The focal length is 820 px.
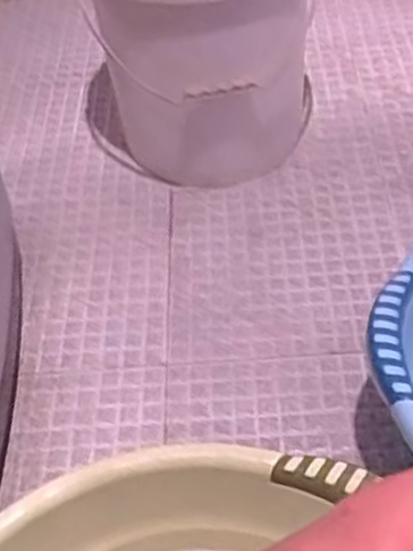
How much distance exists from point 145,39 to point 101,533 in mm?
576

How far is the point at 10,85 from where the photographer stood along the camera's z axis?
1310 mm

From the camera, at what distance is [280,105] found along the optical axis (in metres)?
1.055

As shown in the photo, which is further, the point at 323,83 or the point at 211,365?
the point at 323,83

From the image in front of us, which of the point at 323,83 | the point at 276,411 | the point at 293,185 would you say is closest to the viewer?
the point at 276,411

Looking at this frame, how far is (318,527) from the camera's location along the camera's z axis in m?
0.288

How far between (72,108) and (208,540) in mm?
793

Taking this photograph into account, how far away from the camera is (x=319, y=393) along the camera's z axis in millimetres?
896

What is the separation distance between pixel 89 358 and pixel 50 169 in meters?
0.353

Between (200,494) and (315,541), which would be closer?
(315,541)

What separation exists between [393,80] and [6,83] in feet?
2.019

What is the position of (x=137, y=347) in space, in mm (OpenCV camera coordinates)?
(-80, 83, 958)

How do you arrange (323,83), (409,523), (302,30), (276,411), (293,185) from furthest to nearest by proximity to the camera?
(323,83) > (293,185) > (302,30) > (276,411) > (409,523)

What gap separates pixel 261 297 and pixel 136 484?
15.51 inches

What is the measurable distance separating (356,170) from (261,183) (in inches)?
5.29

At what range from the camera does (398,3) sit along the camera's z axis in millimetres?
1395

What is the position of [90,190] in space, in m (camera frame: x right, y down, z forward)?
(-0.163, -0.120, 1.150)

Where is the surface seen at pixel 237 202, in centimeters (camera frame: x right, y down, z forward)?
(4.3, -9.9, 110.7)

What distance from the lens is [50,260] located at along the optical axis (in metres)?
1.060

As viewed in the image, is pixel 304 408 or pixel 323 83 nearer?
pixel 304 408

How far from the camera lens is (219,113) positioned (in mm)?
1028

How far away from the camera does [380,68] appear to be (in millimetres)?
1288

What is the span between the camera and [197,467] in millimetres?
641
